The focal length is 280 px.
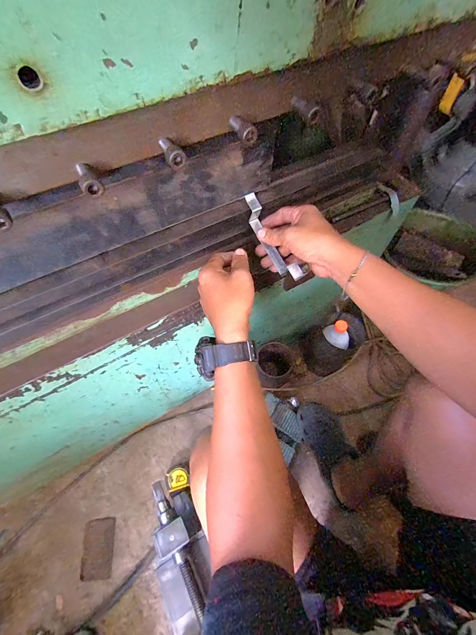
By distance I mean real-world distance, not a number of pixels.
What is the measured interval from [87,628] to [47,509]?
29.2cm

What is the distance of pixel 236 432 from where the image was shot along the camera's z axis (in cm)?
29.7

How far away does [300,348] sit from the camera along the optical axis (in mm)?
903

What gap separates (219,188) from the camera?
1.248ft

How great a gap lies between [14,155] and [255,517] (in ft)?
1.261

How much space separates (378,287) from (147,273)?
31.3 centimetres

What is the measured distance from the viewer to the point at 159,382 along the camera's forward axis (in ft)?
2.027

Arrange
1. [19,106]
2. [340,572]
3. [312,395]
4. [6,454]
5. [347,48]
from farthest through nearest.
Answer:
[312,395]
[6,454]
[340,572]
[347,48]
[19,106]

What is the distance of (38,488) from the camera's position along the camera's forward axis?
74.2cm

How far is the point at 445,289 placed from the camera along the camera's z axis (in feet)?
3.017

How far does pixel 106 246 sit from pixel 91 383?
0.812 feet

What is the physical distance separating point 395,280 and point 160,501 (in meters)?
0.629

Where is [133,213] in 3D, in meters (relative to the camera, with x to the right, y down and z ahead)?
(-0.129, -0.128, 0.340)

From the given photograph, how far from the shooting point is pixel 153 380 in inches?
23.44

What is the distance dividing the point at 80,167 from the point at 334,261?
0.952 feet

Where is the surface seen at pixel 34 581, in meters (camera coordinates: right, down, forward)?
(-0.494, 0.640, 0.671)

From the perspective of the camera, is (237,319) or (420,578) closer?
(237,319)

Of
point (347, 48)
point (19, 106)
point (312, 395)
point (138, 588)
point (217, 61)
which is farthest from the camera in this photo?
point (312, 395)

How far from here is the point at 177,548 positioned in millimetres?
559

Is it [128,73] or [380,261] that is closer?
[128,73]

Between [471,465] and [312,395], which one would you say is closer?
[471,465]

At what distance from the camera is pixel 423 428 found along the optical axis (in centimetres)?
42.2

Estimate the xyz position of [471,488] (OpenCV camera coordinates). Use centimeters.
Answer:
(31.5, 23.1, 37.2)
